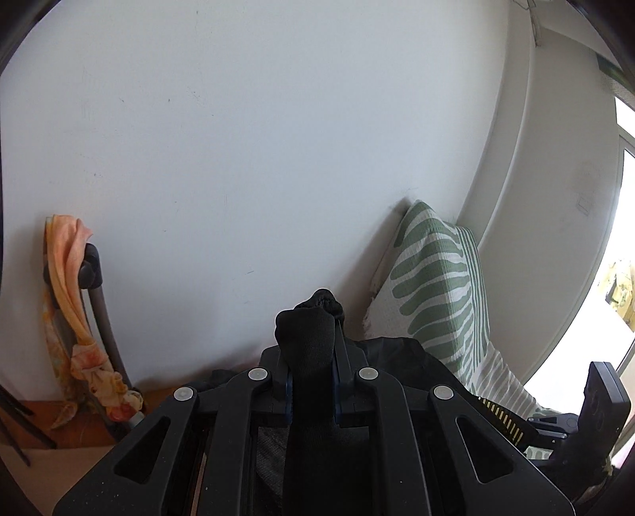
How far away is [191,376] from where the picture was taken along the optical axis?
363mm

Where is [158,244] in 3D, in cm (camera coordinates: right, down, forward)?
(-17.1, -2.1, 23.0)

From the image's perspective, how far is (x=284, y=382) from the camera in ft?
0.258

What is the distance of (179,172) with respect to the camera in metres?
0.208

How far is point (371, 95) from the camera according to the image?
0.301 meters

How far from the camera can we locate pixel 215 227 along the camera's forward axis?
270 mm

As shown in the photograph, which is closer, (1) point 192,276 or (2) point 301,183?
(1) point 192,276

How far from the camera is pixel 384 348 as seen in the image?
0.207 meters

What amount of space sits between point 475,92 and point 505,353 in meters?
1.247

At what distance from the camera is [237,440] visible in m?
0.051

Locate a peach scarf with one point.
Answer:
(72,278)

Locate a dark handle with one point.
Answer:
(91, 266)

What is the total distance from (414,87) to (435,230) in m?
0.299

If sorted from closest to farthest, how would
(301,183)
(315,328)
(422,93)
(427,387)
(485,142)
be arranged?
(315,328)
(427,387)
(301,183)
(422,93)
(485,142)

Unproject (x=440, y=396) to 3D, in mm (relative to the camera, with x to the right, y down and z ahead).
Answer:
(43, 45, 65)

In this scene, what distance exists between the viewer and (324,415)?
0.274ft

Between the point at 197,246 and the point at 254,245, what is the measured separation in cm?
8.1

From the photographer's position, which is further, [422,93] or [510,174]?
[510,174]

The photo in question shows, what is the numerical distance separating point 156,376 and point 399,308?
484mm
